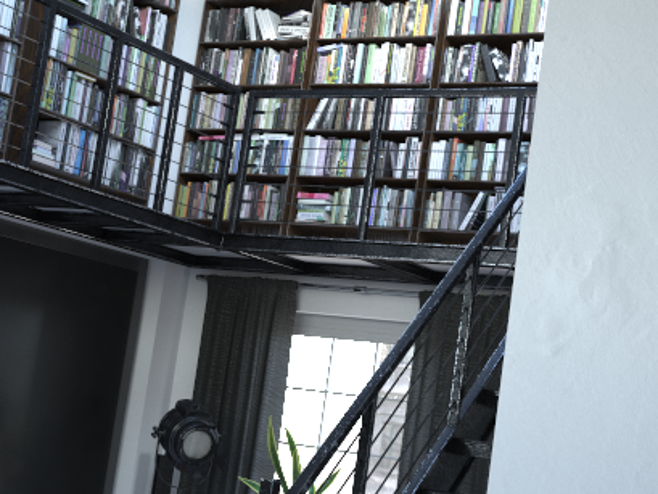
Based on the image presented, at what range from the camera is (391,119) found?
840cm

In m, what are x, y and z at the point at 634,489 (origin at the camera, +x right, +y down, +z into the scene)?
(0.60, 0.48, 2.78)

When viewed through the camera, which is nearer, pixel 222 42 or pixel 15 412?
pixel 15 412

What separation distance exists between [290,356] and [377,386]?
189 inches

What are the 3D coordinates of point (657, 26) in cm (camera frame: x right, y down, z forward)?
(68, -46, 293)

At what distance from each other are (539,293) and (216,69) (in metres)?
6.44

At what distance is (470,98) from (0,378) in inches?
122

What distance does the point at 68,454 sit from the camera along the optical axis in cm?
861

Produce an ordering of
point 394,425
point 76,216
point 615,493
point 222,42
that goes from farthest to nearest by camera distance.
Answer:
point 222,42
point 394,425
point 76,216
point 615,493

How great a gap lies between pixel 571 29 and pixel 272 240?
16.2 ft

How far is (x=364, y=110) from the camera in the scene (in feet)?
28.0

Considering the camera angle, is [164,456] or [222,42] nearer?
[164,456]

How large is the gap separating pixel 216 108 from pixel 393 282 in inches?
65.8

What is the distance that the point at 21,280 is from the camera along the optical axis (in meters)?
8.21

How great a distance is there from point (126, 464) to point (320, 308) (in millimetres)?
1592

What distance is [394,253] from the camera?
746 centimetres

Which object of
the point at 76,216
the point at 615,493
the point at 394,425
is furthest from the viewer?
the point at 394,425

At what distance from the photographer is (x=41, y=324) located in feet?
27.4

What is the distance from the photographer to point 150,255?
29.2ft

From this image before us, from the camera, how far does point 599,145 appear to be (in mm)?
2949

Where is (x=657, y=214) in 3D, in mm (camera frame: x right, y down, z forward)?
(662, -65, 2855)

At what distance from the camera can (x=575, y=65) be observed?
119 inches
